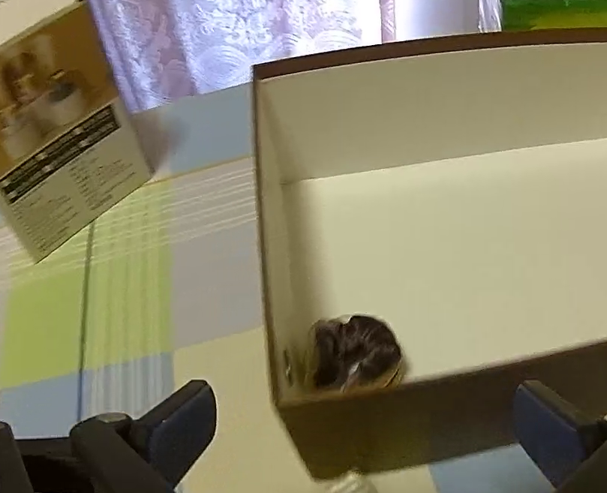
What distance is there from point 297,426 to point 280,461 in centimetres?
10.1

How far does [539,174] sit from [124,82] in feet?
3.825

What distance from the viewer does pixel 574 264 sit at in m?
0.364

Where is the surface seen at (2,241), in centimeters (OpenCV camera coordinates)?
(-27.5, -0.5, 45.8)

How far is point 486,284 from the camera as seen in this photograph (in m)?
0.366

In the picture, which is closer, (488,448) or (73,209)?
(488,448)

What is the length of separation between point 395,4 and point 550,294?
1166mm

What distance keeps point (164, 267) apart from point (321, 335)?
0.156 metres

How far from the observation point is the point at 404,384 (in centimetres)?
20.8

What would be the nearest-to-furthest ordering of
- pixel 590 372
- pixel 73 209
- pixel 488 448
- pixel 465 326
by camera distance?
pixel 590 372 → pixel 488 448 → pixel 465 326 → pixel 73 209

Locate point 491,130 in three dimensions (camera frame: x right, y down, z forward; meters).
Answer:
(0.148, -0.093, 0.422)

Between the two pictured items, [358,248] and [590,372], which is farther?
[358,248]

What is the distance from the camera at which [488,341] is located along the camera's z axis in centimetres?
33.9

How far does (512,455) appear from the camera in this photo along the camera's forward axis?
0.961ft

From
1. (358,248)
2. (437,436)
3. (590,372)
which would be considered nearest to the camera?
(590,372)

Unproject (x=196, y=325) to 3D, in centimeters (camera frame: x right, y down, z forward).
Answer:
(-7.4, 5.4, 38.1)

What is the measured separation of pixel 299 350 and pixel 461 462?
114 mm

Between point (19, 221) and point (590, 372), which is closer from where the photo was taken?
point (590, 372)

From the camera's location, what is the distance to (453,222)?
1.322 ft

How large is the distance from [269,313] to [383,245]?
170mm

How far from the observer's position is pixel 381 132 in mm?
415

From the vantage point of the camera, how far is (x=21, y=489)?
2.86 inches

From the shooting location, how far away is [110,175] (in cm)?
44.5
